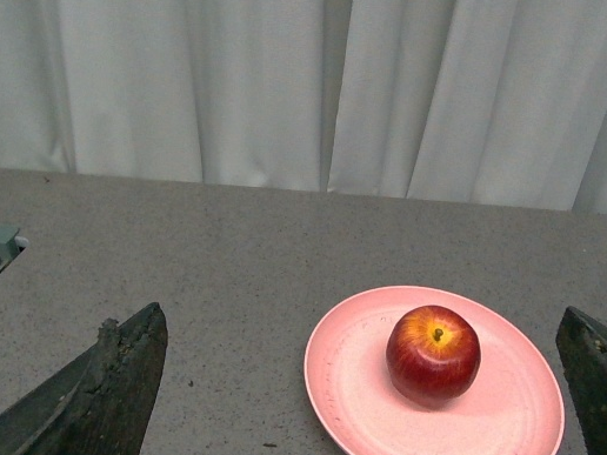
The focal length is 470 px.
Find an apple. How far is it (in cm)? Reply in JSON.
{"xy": [432, 354], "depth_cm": 37.9}
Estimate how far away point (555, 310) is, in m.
0.541
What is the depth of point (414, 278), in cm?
57.5
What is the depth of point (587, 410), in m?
0.089
